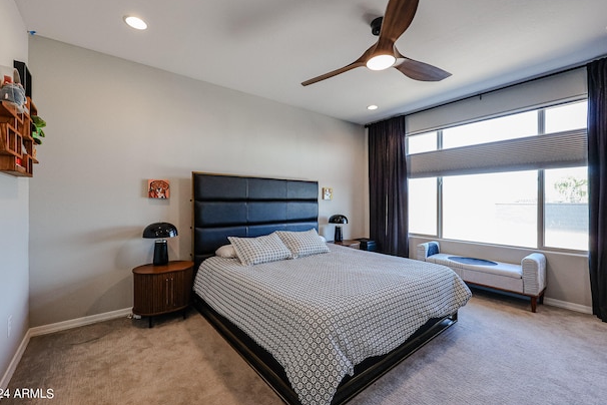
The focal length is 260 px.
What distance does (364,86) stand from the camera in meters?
3.58

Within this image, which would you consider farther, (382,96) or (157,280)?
(382,96)

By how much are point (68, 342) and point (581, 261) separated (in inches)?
220

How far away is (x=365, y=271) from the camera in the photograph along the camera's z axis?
101 inches

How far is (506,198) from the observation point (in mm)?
3801

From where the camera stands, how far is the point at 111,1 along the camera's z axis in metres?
2.05

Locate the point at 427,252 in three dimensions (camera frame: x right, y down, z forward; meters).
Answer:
(1.93, 0.77, 4.09)

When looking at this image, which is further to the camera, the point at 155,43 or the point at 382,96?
the point at 382,96

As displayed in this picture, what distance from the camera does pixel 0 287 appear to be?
5.83 feet

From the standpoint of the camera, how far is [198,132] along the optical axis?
341 cm

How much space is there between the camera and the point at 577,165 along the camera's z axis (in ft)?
10.3

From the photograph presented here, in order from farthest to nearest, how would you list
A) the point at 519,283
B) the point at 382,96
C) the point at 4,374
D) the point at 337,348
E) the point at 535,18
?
the point at 382,96
the point at 519,283
the point at 535,18
the point at 4,374
the point at 337,348

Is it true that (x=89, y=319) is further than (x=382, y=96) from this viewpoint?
No

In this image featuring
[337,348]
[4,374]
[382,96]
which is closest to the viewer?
[337,348]

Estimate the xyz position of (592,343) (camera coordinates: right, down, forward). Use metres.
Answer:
(2.70, 1.31, 2.46)

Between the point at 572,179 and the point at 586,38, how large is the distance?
1597 mm

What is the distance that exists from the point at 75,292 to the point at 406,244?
4.66m

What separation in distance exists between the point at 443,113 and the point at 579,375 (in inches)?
141

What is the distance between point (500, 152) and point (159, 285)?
4686mm

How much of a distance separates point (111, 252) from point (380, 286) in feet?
9.32

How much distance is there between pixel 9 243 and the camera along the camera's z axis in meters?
1.96

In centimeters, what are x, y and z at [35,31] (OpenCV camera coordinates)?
(-254, -162, 242)

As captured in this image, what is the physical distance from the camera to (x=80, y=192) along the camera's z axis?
2703 millimetres
